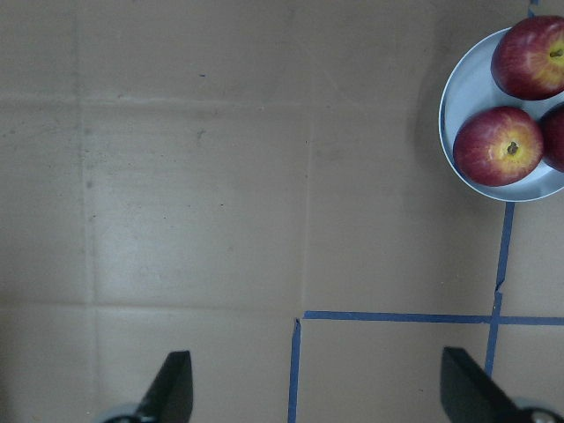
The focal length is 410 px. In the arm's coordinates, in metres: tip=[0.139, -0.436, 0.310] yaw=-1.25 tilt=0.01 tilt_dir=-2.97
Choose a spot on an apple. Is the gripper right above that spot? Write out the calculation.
Apple: at (527, 59)
Where the gripper would land: (295, 234)
Error right in the picture ~ 0.216 m
Error up in the picture ~ 0.173 m
Picture right, in the arm's axes = (cos(yaw), sin(yaw)) = (cos(-1.25), sin(-1.25)) = (0.315, -0.949)
Picture up, in the arm's axes = (-sin(yaw), cos(yaw)) = (0.949, 0.315)
Move = error right * picture right + error up * picture up = 0.216 * (0.315, -0.949) + 0.173 * (0.949, 0.315) = (0.232, -0.150) m
Goal = tip + move = (0.139, -0.436) + (0.232, -0.150) = (0.371, -0.586) m
Distance to move = sqrt(0.232**2 + (-0.150)**2) = 0.276 m
Lined up (within 0.02 m)? 0.276 >= 0.02, so no
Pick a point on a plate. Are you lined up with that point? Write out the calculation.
Plate: at (471, 92)
Where the gripper would land: (295, 234)
Error right in the picture ~ 0.192 m
Error up in the picture ~ 0.155 m
Picture right, in the arm's axes = (cos(yaw), sin(yaw)) = (cos(-1.25), sin(-1.25)) = (0.315, -0.949)
Picture up, in the arm's axes = (-sin(yaw), cos(yaw)) = (0.949, 0.315)
Move = error right * picture right + error up * picture up = 0.192 * (0.315, -0.949) + 0.155 * (0.949, 0.315) = (0.208, -0.133) m
Goal = tip + move = (0.139, -0.436) + (0.208, -0.133) = (0.347, -0.569) m
Distance to move = sqrt(0.208**2 + (-0.133)**2) = 0.247 m
Lined up (within 0.02 m)? 0.247 >= 0.02, so no
